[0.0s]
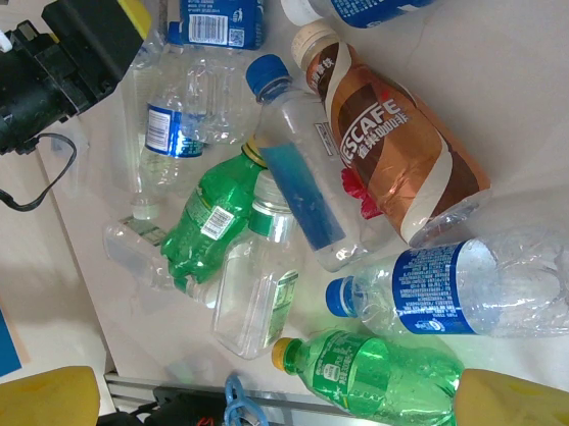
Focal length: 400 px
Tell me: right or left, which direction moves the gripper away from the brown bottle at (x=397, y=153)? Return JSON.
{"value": "left"}
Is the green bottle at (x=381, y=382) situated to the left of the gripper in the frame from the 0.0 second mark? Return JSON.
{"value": false}
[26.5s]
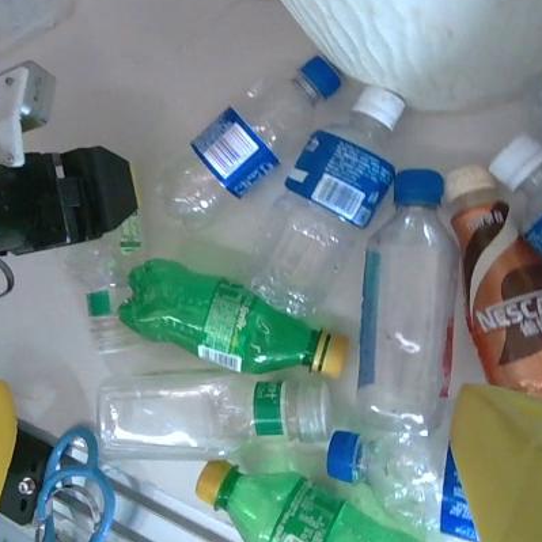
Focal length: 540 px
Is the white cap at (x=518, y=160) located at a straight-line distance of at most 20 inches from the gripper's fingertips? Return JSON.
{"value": true}
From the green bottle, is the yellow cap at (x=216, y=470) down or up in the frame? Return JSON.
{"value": "down"}
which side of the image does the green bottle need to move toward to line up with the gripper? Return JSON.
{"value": "right"}
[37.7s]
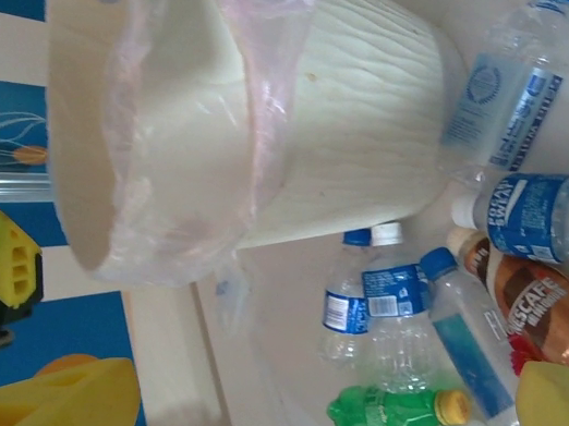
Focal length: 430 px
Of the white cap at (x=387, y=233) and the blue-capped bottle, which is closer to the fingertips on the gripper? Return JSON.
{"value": "blue-capped bottle"}
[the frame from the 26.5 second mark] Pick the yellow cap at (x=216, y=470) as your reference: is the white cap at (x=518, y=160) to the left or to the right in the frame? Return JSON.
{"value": "right"}
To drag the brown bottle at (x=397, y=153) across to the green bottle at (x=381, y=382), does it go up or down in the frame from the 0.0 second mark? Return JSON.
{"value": "down"}
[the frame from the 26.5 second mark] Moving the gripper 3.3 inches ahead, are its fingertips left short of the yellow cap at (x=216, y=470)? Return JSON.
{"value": true}
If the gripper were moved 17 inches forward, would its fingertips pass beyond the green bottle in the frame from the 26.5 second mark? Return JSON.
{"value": true}
